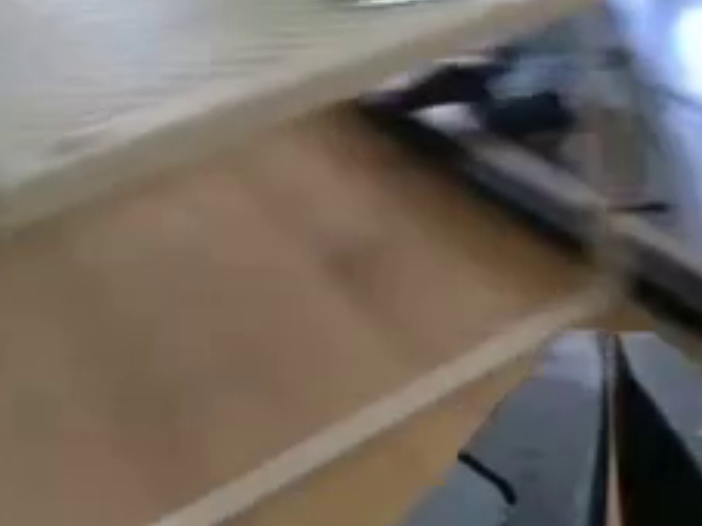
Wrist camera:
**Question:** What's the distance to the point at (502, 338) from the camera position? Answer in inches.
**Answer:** About 17 in.

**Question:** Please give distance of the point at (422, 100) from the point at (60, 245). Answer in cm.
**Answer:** About 22 cm.

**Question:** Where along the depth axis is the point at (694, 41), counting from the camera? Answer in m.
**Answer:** Its depth is about 2.75 m.

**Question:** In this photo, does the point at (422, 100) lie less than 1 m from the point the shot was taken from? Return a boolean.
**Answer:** True

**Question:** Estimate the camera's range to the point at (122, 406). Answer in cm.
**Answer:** That's 46 cm.

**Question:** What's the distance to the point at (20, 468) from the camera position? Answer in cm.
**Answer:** Close to 44 cm.

